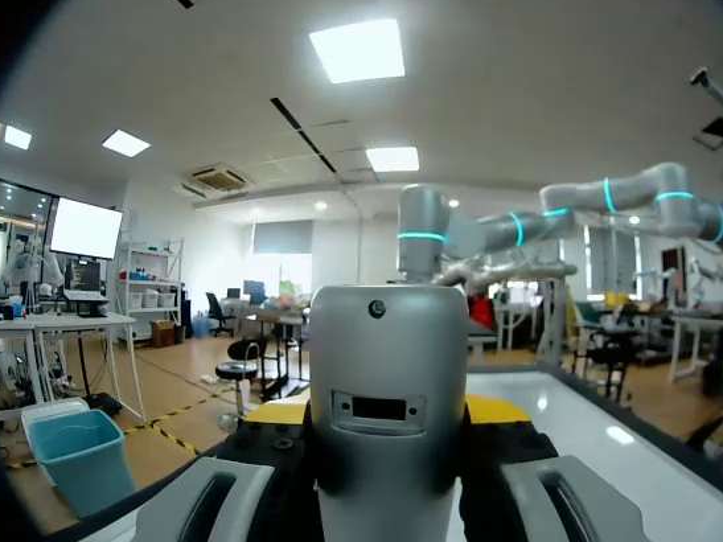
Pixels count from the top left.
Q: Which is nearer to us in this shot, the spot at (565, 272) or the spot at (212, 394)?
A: the spot at (565, 272)
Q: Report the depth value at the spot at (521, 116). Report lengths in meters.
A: 2.05 meters
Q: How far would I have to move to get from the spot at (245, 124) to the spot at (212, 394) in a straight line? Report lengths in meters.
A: 2.62 meters
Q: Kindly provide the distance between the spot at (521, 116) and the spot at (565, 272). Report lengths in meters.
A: 1.54 meters
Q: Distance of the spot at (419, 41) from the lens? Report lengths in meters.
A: 1.42 meters
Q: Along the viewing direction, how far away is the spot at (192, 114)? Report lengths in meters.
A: 2.08 meters
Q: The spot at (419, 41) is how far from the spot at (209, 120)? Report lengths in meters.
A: 2.12 meters
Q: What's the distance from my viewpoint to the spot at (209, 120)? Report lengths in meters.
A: 2.26 meters
